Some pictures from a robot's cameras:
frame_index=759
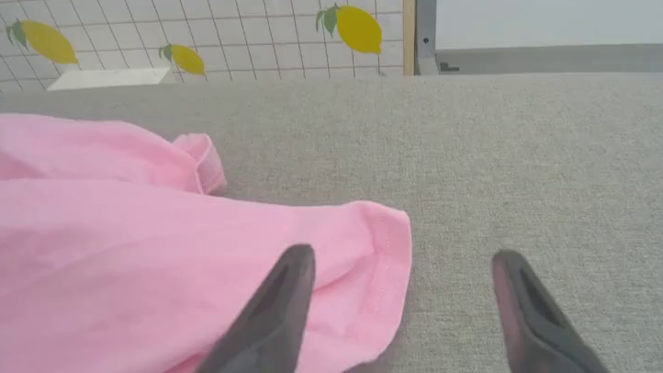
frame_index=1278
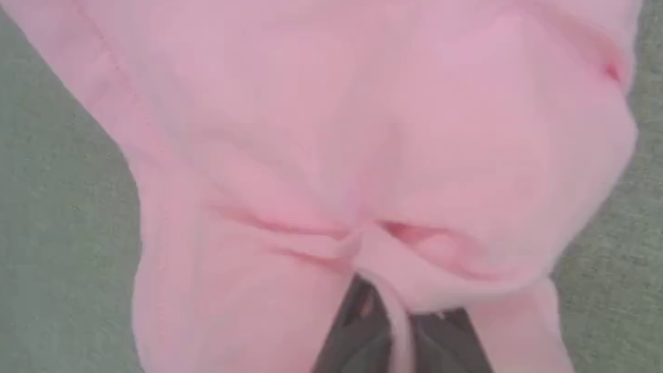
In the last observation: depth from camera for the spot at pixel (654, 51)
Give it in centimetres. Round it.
Approximately 12cm.
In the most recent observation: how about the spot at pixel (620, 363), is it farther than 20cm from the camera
no
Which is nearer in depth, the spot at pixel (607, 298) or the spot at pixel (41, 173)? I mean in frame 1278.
Pretty sure it's the spot at pixel (607, 298).
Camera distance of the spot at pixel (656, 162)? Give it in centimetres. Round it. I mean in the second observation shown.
The depth is 11cm.
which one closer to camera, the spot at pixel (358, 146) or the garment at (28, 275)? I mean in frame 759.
The garment at (28, 275) is closer.
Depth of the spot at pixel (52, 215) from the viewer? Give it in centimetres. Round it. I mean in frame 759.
It's 18cm away.
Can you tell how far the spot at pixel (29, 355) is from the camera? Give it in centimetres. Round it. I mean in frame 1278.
It's 24cm away.
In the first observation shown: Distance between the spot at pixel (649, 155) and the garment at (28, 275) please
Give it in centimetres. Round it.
They're about 33cm apart.
